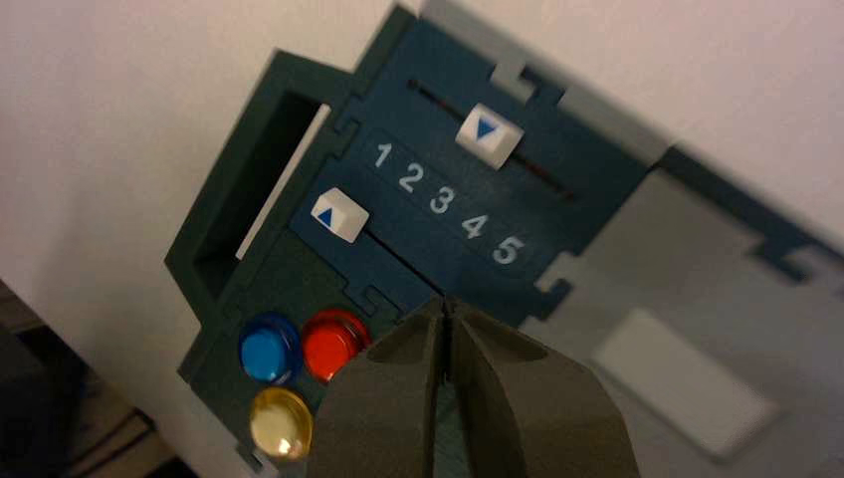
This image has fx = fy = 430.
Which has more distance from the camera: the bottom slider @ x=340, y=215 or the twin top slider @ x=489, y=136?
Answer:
the bottom slider
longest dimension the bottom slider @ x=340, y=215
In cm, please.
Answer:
2.0 cm
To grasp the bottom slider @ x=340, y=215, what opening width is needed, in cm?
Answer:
1.4 cm
